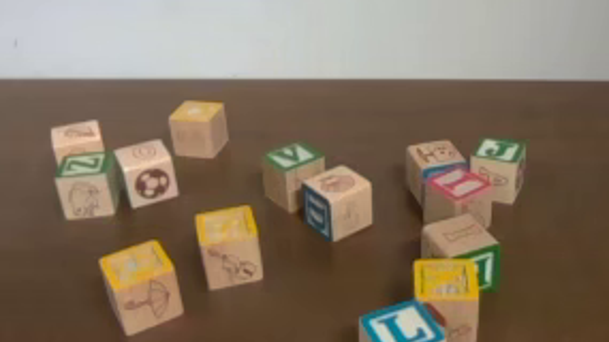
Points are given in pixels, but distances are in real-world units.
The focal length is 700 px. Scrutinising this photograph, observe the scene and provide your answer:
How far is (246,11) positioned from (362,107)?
136 millimetres

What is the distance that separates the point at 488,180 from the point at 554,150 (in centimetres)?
12.2

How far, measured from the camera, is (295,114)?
576mm

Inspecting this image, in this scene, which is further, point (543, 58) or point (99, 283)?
point (543, 58)

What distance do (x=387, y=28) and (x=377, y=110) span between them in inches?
3.29

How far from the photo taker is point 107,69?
2.174ft

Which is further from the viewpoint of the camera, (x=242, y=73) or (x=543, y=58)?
(x=242, y=73)

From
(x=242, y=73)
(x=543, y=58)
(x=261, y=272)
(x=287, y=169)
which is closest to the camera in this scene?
(x=261, y=272)

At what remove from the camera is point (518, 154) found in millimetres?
431

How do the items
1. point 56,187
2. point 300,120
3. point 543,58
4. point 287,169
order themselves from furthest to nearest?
point 543,58 > point 300,120 > point 56,187 > point 287,169

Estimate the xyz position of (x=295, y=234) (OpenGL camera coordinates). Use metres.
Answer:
(-0.003, -0.038, -0.428)

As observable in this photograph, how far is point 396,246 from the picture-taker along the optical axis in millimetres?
406

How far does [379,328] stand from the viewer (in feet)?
0.999

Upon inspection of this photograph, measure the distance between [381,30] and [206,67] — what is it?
0.163 m

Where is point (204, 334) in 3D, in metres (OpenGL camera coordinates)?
(-0.048, -0.081, -0.357)

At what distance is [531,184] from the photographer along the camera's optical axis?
0.454 metres

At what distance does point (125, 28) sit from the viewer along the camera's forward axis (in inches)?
25.20

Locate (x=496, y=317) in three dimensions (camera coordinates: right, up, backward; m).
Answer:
(0.099, -0.075, -0.347)

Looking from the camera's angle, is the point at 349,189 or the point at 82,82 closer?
the point at 349,189

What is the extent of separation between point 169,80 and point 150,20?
0.057m

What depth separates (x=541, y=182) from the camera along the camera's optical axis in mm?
456

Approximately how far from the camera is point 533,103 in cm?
56.6

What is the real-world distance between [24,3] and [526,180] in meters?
0.458
